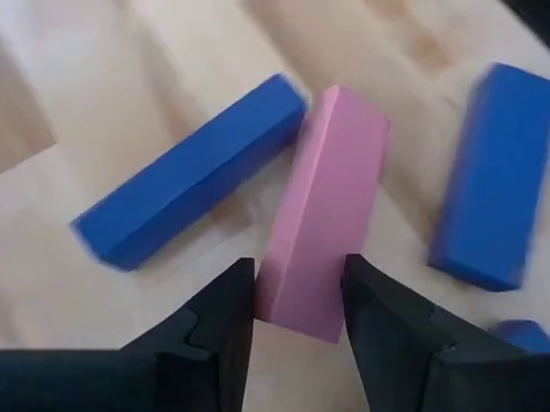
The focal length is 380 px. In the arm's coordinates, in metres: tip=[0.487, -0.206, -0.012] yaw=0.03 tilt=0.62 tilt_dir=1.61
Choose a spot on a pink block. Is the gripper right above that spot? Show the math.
Pink block: pixel (322, 213)
Where the gripper would land: (302, 277)
Error right in the image ≈ 0.005 m
Error up in the image ≈ 0.017 m
Image right, in the arm's axes = (cos(yaw), sin(yaw)) = (cos(0.03), sin(0.03)) = (1.000, 0.030)
Image up, in the arm's axes = (-sin(yaw), cos(yaw)) = (-0.030, 1.000)
Move = error right × image right + error up × image up = 0.005 × (1.000, 0.030) + 0.017 × (-0.030, 1.000) = (0.004, 0.017) m
Target = tip + move = (0.487, -0.206) + (0.004, 0.017) = (0.491, -0.189) m
Length of the move = √(0.004² + 0.017²) = 0.017 m
Lined up (within 0.02 m)? 0.017 < 0.02, so yes
